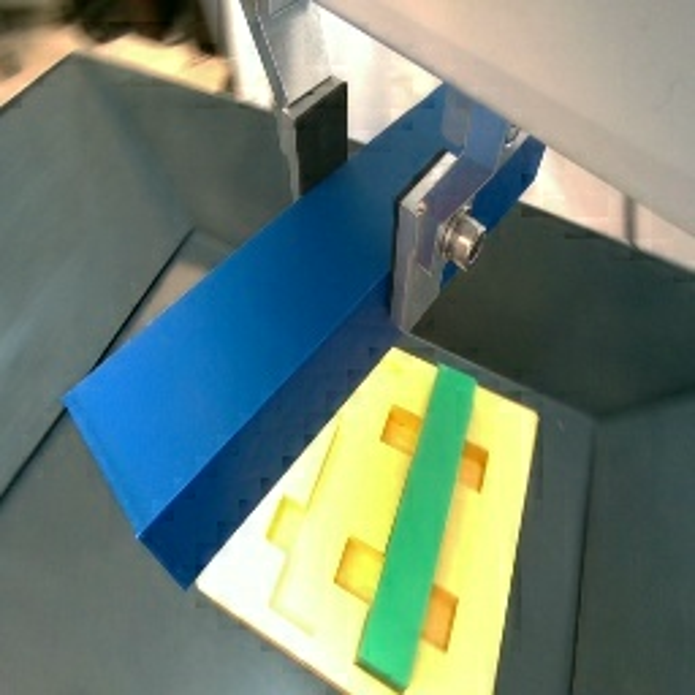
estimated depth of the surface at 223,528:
4.8 inches
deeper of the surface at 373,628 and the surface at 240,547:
the surface at 240,547
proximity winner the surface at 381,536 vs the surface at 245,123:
the surface at 381,536
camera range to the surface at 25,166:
18.3 inches
